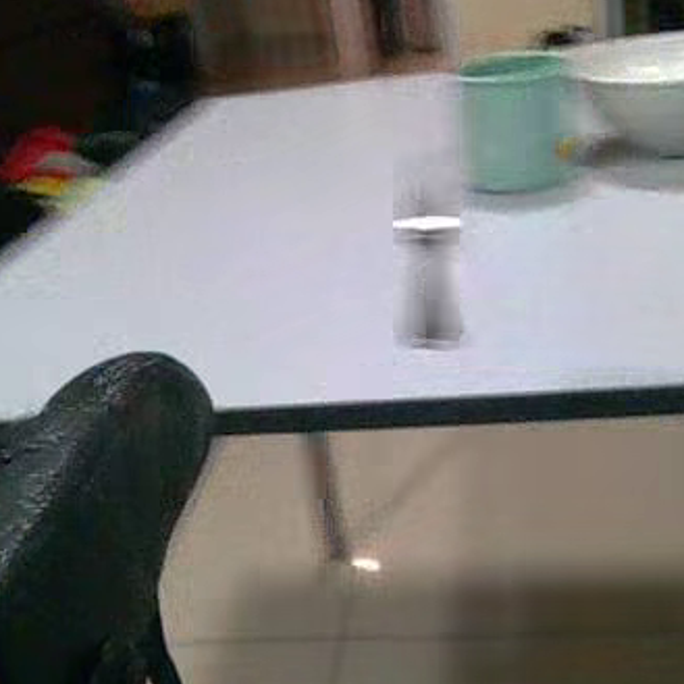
need width of the green cup
6.6 centimeters
What distance is the green cup from the camera at?
51.1 centimeters
